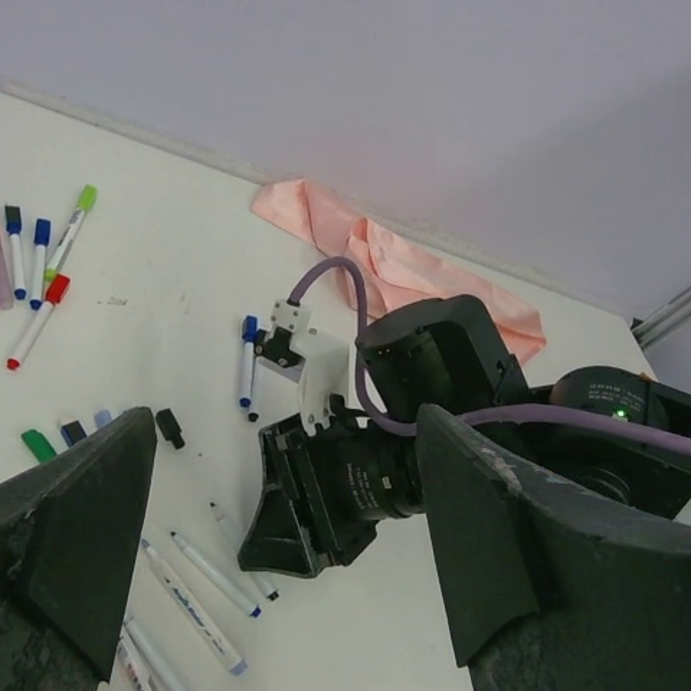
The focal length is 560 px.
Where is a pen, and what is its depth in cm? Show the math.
Position in the image: (189, 550)
Opposite edges: (172, 531), (256, 616)
Apparent size = sqrt((256 - 172)^2 + (616 - 531)^2) = 120 px
Physical size ≈ 8.5 cm
Distance from the camera = focal length * physical size / apparent size = 560 * 8.5 / 120 = 39.7 cm
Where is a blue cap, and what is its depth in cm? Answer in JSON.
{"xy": [42, 229], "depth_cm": 52.4}
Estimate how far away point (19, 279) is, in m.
0.483
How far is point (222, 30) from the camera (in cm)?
59.9
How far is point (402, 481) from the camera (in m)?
0.322
